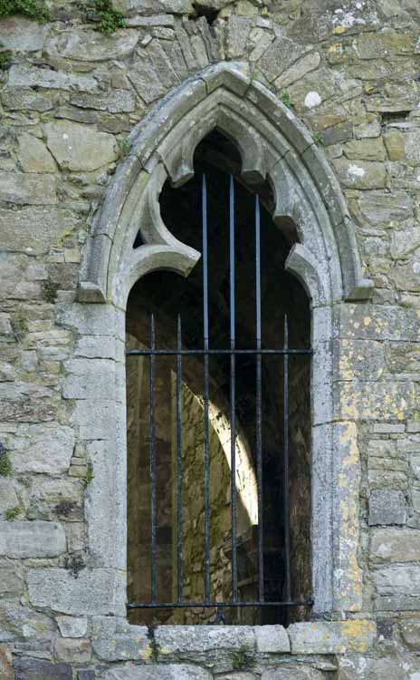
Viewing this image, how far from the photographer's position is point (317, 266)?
1360 centimetres

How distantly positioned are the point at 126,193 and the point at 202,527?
39.1 ft

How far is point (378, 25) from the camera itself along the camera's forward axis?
1403 centimetres

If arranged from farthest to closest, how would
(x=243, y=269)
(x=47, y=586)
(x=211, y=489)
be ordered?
(x=211, y=489) > (x=243, y=269) > (x=47, y=586)

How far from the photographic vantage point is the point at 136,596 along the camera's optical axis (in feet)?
93.9

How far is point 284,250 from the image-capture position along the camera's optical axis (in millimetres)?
16391

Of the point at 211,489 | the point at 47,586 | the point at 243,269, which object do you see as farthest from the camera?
the point at 211,489

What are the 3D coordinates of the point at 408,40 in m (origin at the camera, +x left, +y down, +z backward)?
(-1.00, -1.51, -14.04)

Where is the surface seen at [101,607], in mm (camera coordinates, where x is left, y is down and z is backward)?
(490, 1208, -12609)

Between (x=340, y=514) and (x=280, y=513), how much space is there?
4.04m

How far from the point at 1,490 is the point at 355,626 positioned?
1752 millimetres

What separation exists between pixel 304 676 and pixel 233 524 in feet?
3.65

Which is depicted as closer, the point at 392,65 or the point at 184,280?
the point at 392,65

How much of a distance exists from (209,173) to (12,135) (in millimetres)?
2911

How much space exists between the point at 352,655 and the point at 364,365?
4.74 feet

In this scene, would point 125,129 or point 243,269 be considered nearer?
point 125,129

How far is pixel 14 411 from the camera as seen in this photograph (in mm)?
12945

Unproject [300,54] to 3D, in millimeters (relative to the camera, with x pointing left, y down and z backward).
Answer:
(-455, -1423, -13914)

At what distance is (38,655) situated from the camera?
1248cm

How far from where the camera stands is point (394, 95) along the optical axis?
1395 centimetres

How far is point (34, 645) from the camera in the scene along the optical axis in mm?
12500

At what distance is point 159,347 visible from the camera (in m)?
18.4

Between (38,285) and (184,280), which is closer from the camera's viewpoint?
(38,285)
